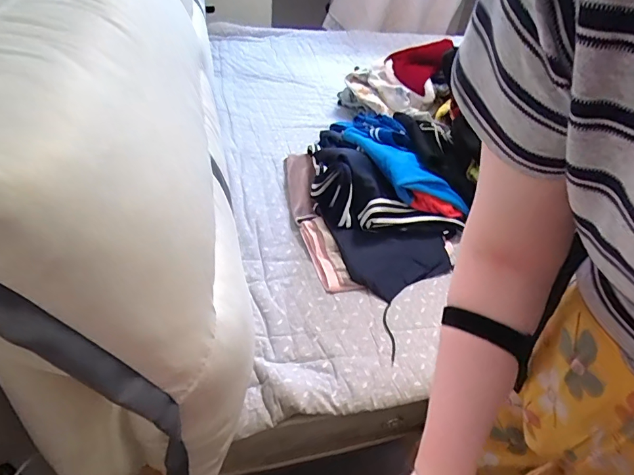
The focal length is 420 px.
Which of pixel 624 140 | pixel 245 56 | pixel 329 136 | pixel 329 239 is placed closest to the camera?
pixel 624 140

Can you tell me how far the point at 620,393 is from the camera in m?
0.392

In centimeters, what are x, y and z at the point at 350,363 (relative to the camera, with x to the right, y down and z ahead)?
(6.4, 23.9, 78.7)

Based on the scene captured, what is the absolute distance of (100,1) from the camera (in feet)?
1.662

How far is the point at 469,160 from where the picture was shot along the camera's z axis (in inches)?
44.25

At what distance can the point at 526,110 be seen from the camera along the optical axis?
0.274 metres

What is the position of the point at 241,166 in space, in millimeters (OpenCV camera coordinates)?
(-224, -208, 1229)

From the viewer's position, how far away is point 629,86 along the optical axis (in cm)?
21.7

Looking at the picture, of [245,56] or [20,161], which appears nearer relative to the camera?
[20,161]

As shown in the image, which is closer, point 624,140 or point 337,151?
point 624,140

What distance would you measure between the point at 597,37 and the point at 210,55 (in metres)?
1.670

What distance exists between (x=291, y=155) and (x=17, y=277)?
3.190 ft

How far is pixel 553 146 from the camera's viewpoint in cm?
27.7

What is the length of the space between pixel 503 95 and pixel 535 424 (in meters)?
0.438

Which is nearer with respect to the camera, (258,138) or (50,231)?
(50,231)

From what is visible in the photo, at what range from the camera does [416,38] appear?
2.168 metres

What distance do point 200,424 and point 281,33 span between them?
1.900 meters

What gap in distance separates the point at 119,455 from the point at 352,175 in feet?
2.180

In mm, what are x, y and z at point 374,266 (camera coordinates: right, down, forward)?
(127, 63, 922)

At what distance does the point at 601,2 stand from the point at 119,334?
1.275ft

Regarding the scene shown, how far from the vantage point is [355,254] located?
3.012ft

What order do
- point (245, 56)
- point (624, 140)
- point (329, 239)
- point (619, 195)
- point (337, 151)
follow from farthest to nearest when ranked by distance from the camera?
point (245, 56) → point (337, 151) → point (329, 239) → point (619, 195) → point (624, 140)

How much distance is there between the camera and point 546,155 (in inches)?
11.16
